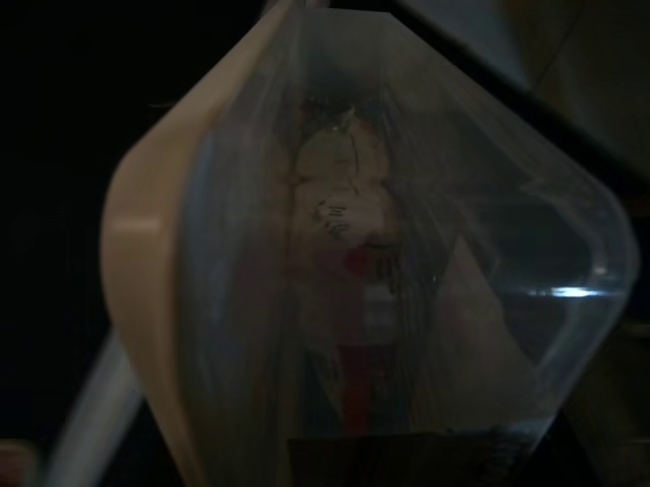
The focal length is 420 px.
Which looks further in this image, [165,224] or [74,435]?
[74,435]

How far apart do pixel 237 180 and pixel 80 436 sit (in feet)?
1.97

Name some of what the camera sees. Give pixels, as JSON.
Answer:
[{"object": "clear plastic food container", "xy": [354, 264]}]

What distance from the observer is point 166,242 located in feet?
0.24

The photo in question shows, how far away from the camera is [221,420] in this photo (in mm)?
106

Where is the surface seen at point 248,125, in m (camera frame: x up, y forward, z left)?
(0.036, 0.128, 0.025)

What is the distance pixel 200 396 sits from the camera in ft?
0.30

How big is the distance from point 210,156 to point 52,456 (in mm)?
645

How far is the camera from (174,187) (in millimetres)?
77

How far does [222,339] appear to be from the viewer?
0.339 ft

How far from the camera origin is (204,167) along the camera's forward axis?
0.09m

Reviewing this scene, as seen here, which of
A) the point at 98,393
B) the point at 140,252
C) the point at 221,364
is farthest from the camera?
the point at 98,393

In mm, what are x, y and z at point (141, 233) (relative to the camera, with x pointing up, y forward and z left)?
(1, 73, 33)

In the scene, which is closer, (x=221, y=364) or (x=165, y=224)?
(x=165, y=224)

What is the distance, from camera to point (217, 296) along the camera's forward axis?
100mm

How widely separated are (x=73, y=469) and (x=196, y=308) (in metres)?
0.63

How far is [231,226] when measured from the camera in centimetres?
11.0

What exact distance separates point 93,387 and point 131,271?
579mm
